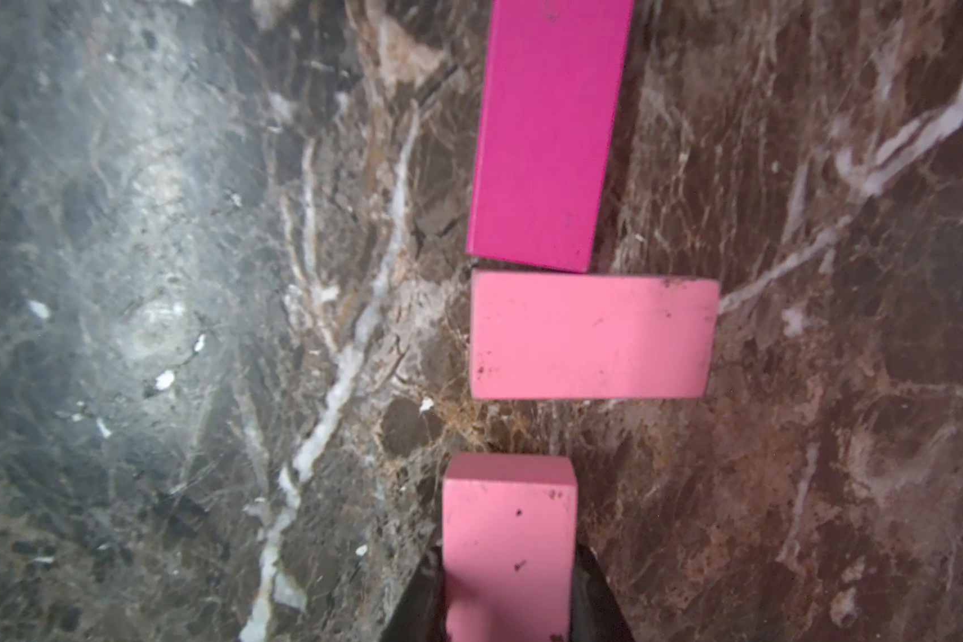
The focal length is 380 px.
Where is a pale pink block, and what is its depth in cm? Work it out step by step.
Location: (508, 496)
Edges: (444, 565), (572, 565)
Span in the image = 572 - 444 = 128 px
Real span ≈ 2.8 cm
Depth = focal length · real span / span in the image = 380 · 2.8 / 128 = 8.3 cm
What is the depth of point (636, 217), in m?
0.10
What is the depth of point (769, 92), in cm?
9.9
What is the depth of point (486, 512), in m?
0.08
